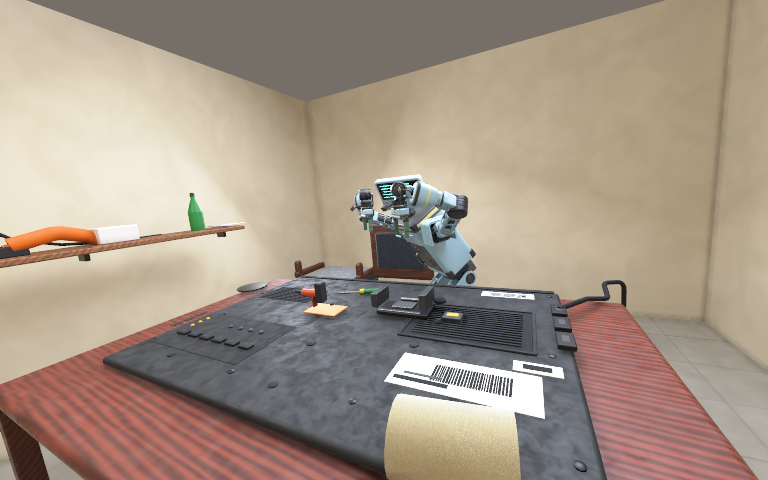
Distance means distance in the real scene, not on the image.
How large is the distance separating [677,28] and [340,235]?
11.953ft

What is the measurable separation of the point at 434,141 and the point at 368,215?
1819mm

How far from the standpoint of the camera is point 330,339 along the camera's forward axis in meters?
1.051

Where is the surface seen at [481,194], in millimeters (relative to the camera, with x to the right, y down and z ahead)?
(1019, -476, 3041)

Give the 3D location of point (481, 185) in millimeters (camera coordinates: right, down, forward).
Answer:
(1014, -567, 3025)

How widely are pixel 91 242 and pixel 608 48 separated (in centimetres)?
387.0

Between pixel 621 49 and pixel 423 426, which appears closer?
pixel 423 426

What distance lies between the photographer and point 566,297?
285.8 centimetres

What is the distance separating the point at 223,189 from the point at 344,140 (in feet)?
5.114

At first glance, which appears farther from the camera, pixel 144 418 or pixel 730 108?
pixel 730 108

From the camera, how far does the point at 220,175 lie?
2734 mm

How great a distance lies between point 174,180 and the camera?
93.66 inches

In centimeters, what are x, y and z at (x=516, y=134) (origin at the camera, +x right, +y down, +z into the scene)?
(127.8, -101.7, 280.5)

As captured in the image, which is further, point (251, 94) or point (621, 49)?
point (251, 94)

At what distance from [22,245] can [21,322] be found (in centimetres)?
69.6

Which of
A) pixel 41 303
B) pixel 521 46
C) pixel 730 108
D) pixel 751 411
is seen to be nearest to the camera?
pixel 751 411

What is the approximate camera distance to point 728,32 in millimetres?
2104

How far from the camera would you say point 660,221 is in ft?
8.038

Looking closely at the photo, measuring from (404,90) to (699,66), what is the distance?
240.5 centimetres

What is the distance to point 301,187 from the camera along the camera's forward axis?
12.157 ft

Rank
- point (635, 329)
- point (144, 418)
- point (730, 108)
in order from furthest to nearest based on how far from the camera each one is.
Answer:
point (730, 108) → point (635, 329) → point (144, 418)

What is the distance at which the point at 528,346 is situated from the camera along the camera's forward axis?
88.9 cm

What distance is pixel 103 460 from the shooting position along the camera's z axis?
64.5cm
